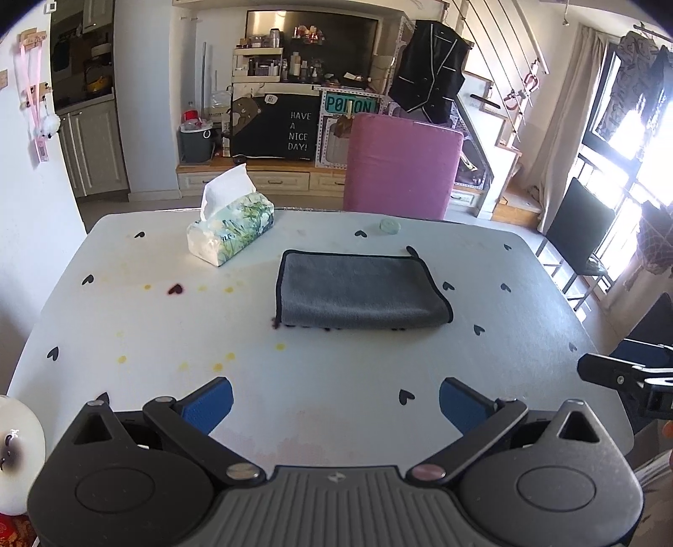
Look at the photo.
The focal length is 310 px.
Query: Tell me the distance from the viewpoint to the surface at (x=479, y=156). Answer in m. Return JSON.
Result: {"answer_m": 2.0}
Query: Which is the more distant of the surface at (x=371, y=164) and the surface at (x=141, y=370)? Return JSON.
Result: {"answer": "surface at (x=371, y=164)"}
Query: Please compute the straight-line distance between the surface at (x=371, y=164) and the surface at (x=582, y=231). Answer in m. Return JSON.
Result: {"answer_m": 1.4}
